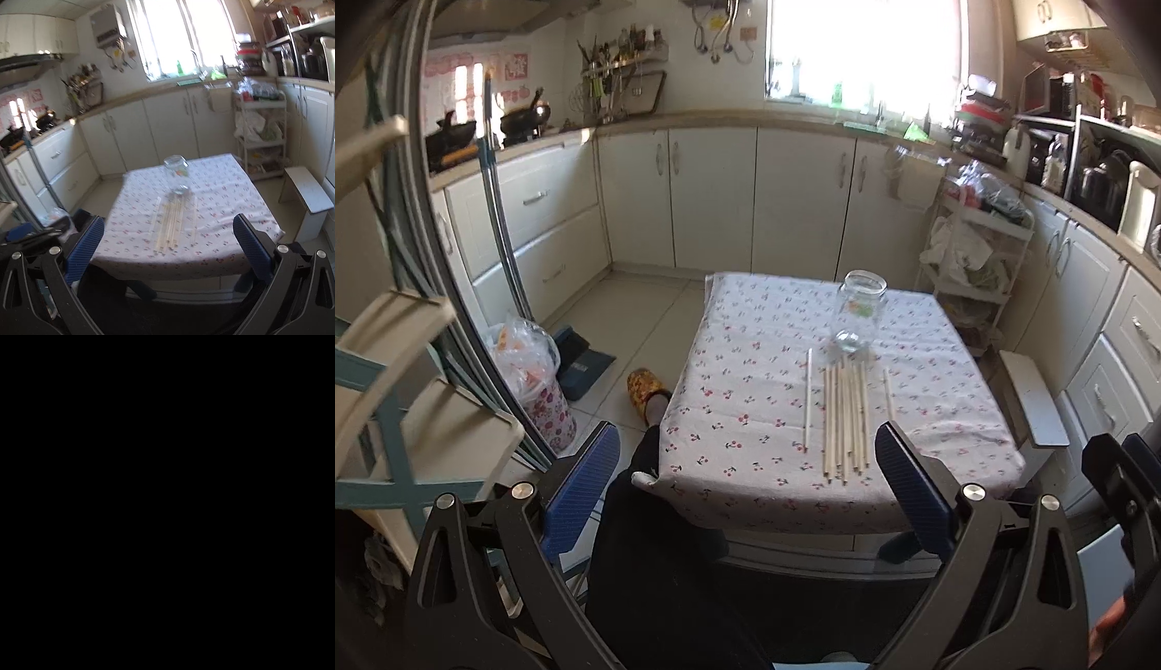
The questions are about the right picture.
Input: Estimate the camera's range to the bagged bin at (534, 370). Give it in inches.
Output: 24.1
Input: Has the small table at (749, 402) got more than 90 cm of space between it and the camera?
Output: No
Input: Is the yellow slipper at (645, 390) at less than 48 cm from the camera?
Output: No
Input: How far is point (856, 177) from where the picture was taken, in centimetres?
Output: 104.3
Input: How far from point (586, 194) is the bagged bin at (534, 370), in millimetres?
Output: 976
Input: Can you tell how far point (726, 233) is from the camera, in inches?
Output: 52.2
